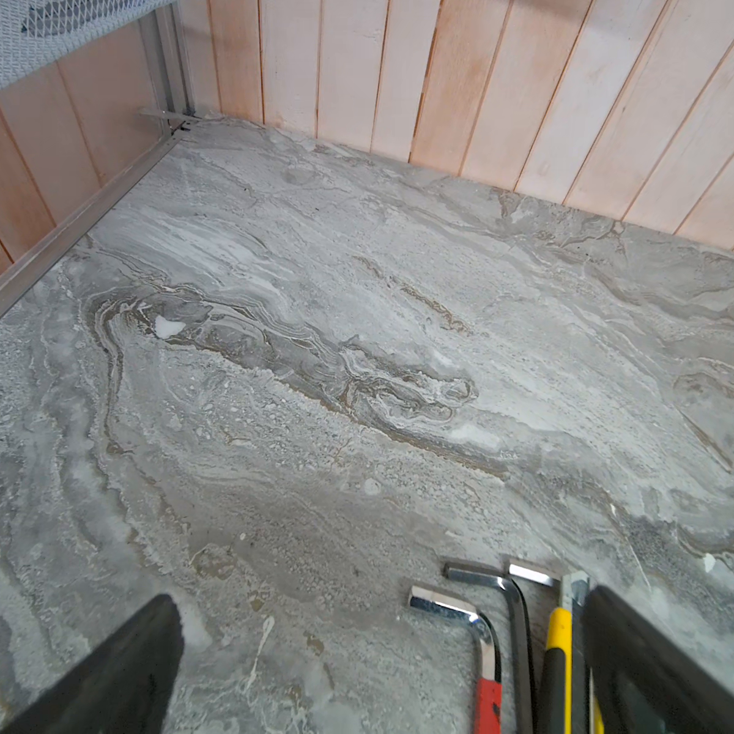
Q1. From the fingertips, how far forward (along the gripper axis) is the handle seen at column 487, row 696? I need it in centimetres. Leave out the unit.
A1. 4.9

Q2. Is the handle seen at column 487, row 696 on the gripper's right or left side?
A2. right

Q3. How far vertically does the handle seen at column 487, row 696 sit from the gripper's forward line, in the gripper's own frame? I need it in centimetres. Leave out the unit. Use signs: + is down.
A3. 12.5

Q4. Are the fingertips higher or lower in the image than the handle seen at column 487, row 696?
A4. higher

